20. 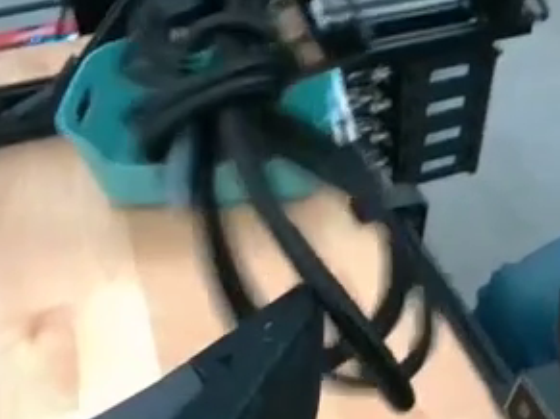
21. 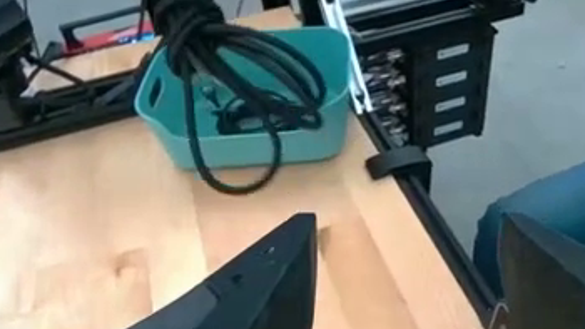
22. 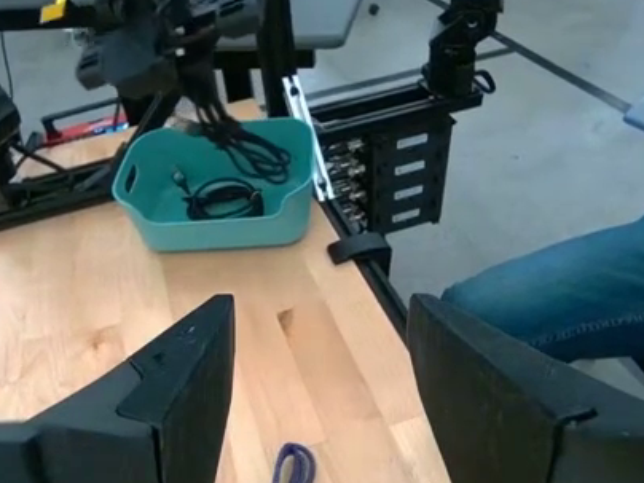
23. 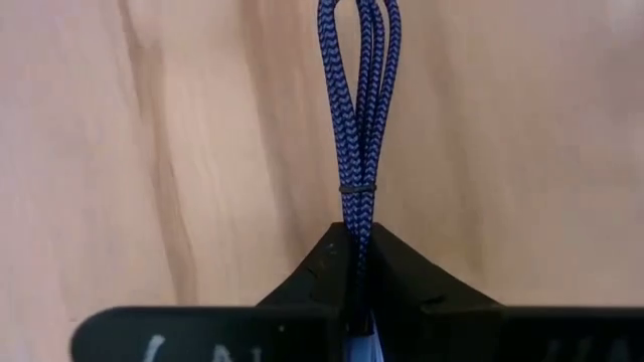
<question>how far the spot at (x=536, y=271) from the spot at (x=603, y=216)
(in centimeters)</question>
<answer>3.2 cm</answer>
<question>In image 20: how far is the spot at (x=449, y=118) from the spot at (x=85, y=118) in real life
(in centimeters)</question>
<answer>39.5 cm</answer>
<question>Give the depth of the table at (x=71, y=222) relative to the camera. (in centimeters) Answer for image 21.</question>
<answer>53.5 cm</answer>
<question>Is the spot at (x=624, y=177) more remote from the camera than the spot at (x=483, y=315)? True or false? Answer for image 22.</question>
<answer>True</answer>
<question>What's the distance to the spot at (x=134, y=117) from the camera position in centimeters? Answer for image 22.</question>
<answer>90.6 cm</answer>
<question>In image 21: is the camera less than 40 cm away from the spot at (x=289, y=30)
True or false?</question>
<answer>False</answer>
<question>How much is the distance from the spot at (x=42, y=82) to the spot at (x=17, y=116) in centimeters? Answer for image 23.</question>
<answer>1.7 cm</answer>
